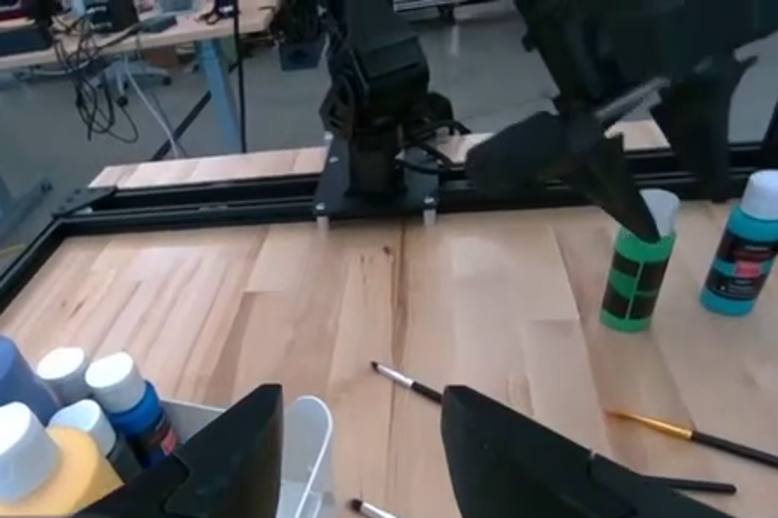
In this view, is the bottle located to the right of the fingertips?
yes

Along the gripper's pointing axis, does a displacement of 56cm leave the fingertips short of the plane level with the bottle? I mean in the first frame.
no

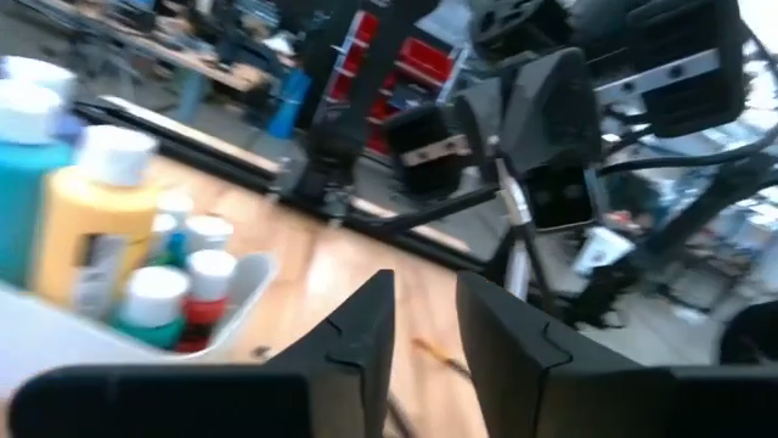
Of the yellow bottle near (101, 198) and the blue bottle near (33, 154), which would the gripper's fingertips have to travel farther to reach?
the blue bottle

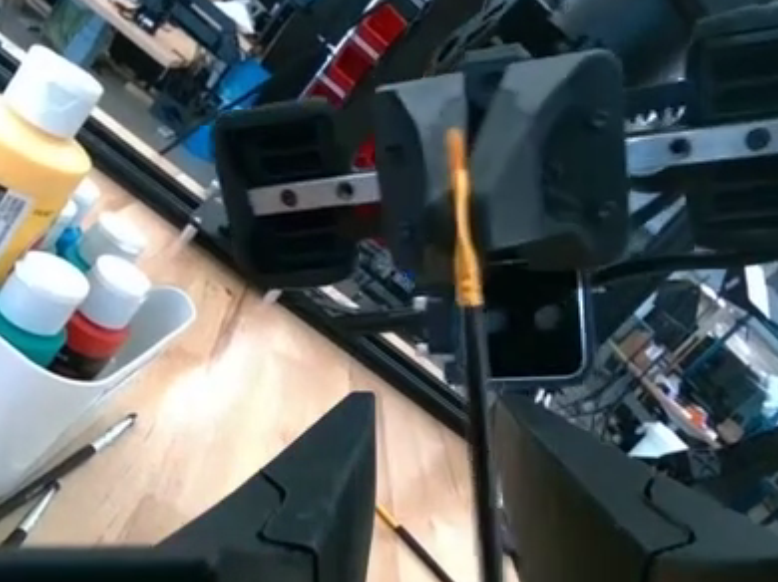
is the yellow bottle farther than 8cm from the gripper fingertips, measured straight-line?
yes

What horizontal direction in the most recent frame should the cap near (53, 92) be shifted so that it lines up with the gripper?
right

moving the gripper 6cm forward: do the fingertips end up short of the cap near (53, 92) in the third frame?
yes

